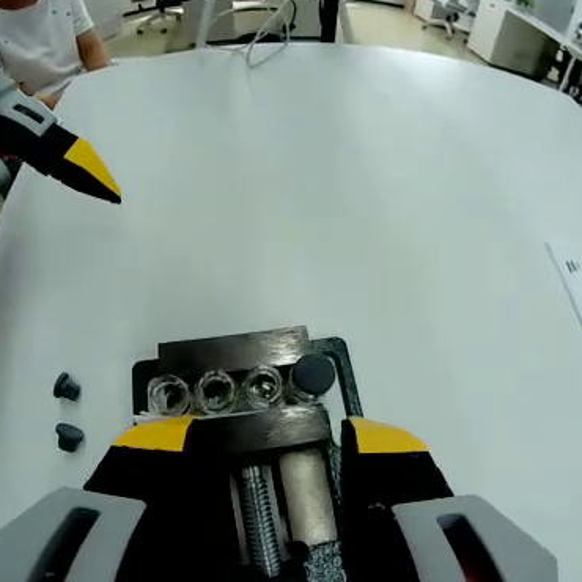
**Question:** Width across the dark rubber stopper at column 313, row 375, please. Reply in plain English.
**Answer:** Maybe 1.9 centimeters.

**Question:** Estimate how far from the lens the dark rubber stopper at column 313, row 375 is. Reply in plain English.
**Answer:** The dark rubber stopper at column 313, row 375 sits about 14.2 centimeters away.

